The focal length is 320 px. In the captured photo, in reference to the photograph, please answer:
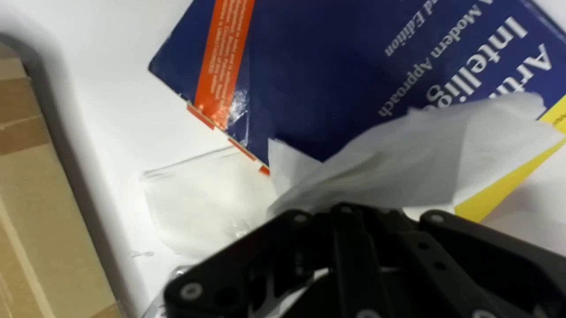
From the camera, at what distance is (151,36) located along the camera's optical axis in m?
0.246

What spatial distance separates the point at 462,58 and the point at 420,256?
0.160 metres

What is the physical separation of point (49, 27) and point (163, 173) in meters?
0.138

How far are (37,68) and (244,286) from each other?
26.9 centimetres

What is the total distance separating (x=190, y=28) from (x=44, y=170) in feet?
0.487

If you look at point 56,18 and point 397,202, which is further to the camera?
point 56,18

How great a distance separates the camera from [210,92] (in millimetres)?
214

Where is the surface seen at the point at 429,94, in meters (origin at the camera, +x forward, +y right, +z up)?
(0.210, 0.093, 0.042)

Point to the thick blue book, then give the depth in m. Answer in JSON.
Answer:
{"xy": [318, 75], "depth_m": 0.210}

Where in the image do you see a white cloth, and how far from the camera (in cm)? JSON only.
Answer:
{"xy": [407, 164], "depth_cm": 14.3}

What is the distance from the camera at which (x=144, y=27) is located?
24.5cm

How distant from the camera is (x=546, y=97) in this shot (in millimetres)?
206

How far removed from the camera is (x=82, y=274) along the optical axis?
0.252 metres

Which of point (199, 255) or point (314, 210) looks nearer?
point (314, 210)

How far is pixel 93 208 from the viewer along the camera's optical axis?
0.930 ft

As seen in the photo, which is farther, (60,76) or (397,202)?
(60,76)

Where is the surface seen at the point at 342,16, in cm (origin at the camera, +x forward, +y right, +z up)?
(20.1, 3.5, 8.9)

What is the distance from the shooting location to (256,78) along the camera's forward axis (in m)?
0.212

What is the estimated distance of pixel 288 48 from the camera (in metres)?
0.207
